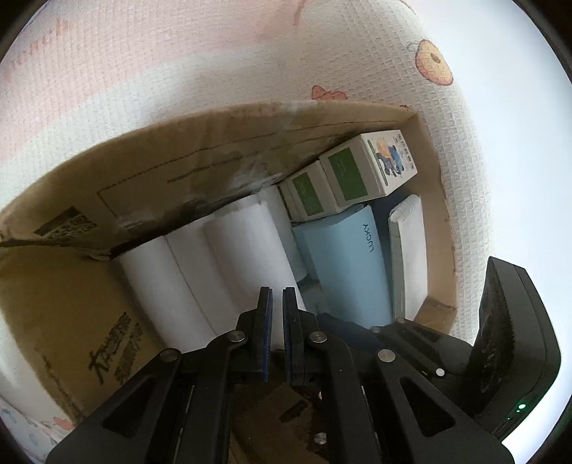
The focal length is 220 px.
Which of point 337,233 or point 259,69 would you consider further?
point 259,69

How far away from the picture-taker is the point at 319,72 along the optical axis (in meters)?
0.219

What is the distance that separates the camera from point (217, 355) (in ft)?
0.216

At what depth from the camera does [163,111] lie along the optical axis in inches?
7.80

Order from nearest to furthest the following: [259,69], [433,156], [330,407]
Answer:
[330,407] → [433,156] → [259,69]

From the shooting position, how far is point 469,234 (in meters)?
0.175

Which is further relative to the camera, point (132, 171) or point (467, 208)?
point (467, 208)

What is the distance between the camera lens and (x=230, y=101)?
0.241m

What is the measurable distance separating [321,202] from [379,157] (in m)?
0.055

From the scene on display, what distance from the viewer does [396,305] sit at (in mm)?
170

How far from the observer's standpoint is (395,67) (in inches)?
5.96

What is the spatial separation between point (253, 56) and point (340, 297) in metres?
0.331

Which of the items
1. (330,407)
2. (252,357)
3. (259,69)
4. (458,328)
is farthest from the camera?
(259,69)

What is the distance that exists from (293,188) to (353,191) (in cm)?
5.3

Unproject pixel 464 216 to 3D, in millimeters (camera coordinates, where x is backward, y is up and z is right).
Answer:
(-173, 23, 193)

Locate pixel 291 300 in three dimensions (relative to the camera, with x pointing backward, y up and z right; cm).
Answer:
(-10.8, -3.2, 0.5)

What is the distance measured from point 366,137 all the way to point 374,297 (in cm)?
11.6

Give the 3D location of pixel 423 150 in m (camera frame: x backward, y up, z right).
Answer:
(-0.171, 0.085, 0.138)

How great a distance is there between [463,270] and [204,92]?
38.2 centimetres

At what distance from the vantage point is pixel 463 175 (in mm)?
160

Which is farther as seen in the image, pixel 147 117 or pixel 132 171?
pixel 147 117

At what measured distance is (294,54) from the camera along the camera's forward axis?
227mm

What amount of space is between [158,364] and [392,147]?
0.190 m
